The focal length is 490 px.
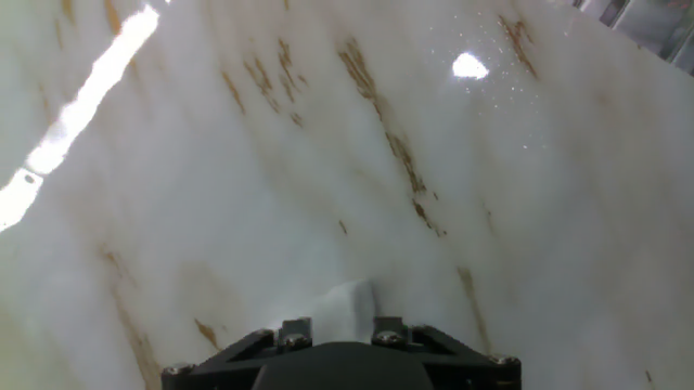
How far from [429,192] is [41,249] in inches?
9.19

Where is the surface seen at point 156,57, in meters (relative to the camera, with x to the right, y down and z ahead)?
(-0.118, -0.081, 0.300)

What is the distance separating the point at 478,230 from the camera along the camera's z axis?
286 millimetres

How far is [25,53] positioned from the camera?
0.302 metres

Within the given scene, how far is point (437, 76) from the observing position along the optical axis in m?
0.294

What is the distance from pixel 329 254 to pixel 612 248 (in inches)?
6.41

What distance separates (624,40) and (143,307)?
1.065 ft

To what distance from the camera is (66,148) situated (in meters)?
0.297

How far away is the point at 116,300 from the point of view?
0.951 feet

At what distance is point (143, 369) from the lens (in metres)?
0.287

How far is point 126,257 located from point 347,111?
0.158 metres

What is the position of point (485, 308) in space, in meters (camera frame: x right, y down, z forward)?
(0.078, 0.068, 0.283)

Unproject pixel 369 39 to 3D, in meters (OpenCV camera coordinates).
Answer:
(0.011, -0.092, 0.297)

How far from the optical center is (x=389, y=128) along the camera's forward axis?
29.3cm

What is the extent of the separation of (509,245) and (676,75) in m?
0.141

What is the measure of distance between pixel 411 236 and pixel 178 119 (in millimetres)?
157

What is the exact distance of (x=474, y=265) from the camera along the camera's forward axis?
28.5 cm

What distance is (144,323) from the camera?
11.36 inches
